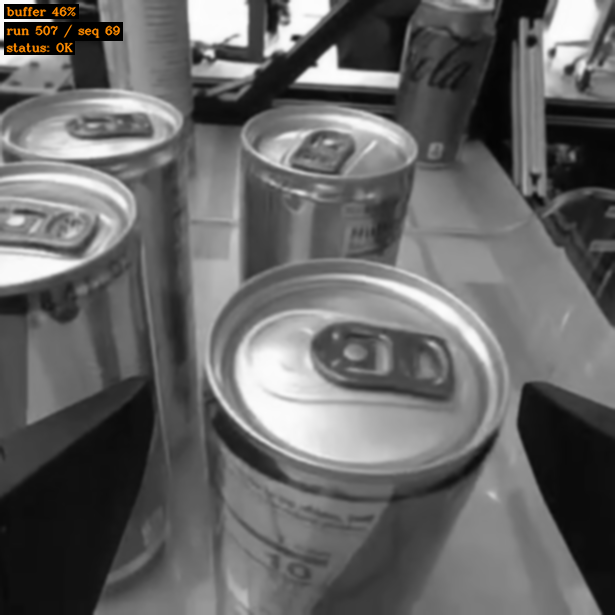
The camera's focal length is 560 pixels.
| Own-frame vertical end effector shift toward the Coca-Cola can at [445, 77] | Up |
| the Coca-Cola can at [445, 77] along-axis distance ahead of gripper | 0.358 m |
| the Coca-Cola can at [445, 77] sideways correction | 0.107 m right |
